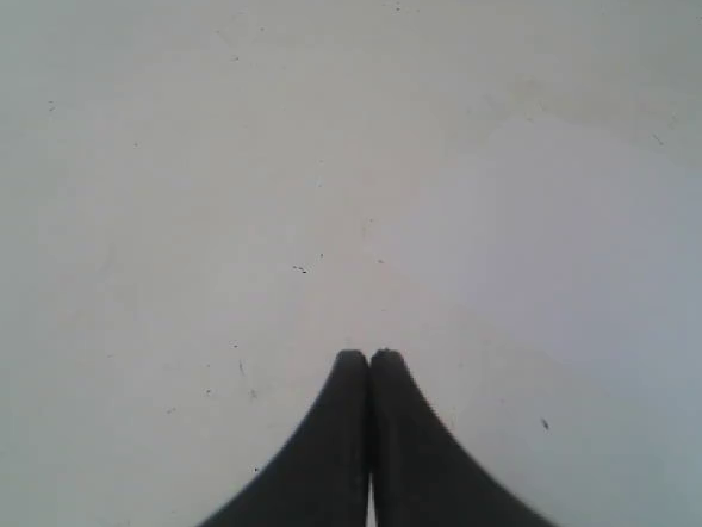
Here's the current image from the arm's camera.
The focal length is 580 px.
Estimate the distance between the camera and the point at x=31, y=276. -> 12.2 inches
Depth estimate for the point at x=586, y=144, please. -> 16.4 inches
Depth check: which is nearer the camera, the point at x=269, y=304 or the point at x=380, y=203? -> the point at x=269, y=304
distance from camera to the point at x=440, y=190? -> 14.6 inches
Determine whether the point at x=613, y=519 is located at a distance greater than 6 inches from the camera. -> yes
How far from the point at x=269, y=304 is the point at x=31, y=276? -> 4.9 inches
